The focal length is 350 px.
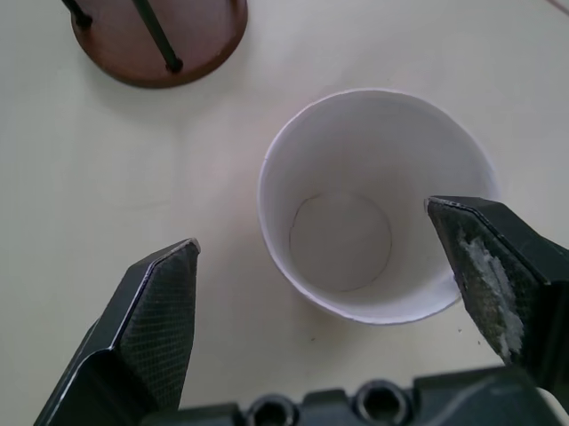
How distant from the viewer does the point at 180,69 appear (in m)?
0.198

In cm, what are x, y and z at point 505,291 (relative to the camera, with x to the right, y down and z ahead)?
(4.4, 1.5, 6.8)

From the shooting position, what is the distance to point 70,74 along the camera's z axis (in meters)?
0.200

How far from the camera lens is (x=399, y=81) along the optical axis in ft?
0.679

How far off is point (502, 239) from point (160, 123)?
0.577 feet

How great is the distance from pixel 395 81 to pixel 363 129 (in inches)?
4.02

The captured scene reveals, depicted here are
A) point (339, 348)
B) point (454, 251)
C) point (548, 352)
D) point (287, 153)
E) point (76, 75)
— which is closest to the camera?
point (548, 352)

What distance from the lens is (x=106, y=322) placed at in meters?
0.064

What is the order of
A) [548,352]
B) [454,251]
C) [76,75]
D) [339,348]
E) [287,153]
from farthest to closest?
[76,75] > [339,348] > [287,153] > [454,251] > [548,352]

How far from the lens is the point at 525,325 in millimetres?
63

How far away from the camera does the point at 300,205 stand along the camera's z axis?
178 millimetres

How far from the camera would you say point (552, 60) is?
0.711 ft

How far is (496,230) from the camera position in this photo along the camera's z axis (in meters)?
0.070

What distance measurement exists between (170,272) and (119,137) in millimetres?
137

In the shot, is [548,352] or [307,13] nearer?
[548,352]

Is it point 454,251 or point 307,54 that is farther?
point 307,54

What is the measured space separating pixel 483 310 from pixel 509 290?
0.013m

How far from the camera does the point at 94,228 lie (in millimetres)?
179

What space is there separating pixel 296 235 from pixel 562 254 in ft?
0.412

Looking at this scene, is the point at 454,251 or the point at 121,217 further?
the point at 121,217

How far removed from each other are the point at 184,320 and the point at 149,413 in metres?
0.022

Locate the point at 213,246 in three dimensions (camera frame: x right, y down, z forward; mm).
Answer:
(-34, 17, 178)

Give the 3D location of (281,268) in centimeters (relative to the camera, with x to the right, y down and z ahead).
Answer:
(0.0, 1.6, 10.2)
